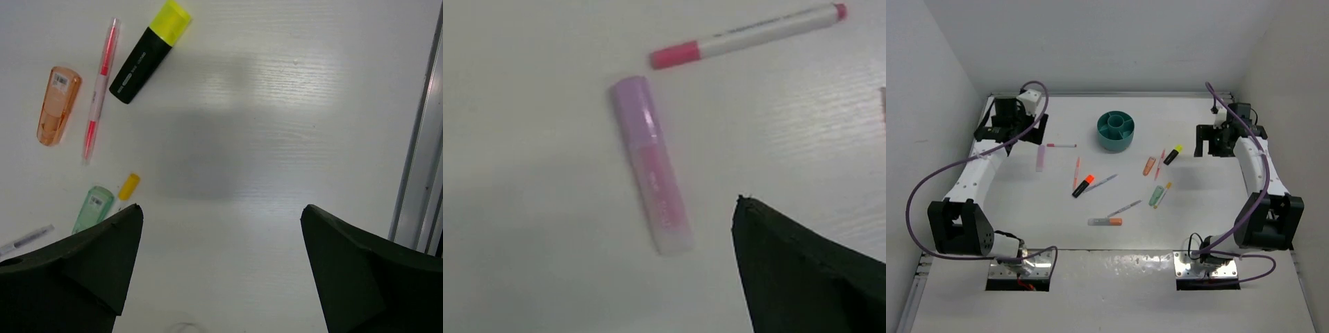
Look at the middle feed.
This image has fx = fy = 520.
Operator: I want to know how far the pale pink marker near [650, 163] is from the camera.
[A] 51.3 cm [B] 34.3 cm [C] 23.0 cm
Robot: B
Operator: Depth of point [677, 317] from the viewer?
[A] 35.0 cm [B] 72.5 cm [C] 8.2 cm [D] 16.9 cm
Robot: A
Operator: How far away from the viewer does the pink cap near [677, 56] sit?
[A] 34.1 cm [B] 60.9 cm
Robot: A
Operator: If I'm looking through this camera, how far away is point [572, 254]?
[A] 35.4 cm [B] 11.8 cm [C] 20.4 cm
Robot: A
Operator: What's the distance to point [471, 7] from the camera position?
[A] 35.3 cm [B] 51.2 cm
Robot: A
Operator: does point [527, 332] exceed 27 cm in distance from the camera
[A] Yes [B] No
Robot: A
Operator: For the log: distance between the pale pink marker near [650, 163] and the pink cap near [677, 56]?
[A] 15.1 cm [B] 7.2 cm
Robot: B
